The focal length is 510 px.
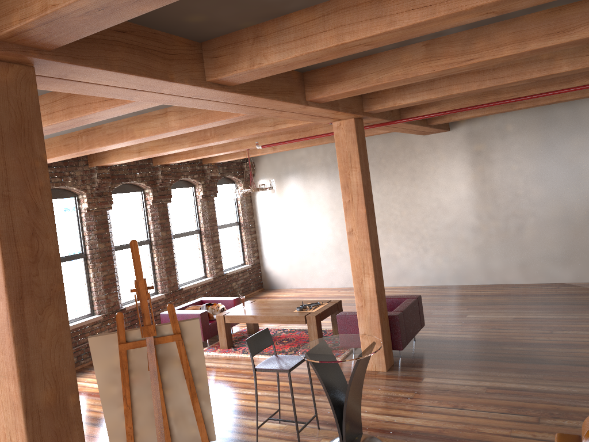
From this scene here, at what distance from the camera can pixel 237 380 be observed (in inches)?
257

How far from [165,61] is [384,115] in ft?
13.3

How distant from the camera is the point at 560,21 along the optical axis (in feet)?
12.1

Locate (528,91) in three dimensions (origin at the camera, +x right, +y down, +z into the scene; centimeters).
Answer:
(297, -135, 648)

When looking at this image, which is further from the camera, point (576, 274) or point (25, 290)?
point (576, 274)

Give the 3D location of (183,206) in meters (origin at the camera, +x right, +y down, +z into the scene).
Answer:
(-2.32, 0.19, 10.66)

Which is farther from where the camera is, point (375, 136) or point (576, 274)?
point (375, 136)

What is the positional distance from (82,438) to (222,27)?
2.44 metres

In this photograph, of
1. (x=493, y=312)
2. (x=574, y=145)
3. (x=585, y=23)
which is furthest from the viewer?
(x=574, y=145)

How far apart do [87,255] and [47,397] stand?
6448 mm

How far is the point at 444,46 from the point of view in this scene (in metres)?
4.11

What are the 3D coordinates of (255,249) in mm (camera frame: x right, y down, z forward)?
(-961, 1268, 12422)

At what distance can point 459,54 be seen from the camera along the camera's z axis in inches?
160

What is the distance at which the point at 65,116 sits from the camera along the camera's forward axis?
13.7ft

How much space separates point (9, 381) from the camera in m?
2.31

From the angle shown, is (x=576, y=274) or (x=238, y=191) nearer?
(x=238, y=191)

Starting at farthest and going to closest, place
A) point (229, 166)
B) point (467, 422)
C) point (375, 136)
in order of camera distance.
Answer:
point (229, 166) → point (375, 136) → point (467, 422)

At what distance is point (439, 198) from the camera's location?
10.3 metres

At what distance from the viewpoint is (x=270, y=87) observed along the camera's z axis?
4.21m

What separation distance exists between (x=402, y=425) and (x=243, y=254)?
308 inches

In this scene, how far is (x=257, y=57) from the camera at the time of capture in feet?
10.7

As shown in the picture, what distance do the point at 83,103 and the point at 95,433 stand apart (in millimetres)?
3604

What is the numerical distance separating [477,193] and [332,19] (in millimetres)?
7781
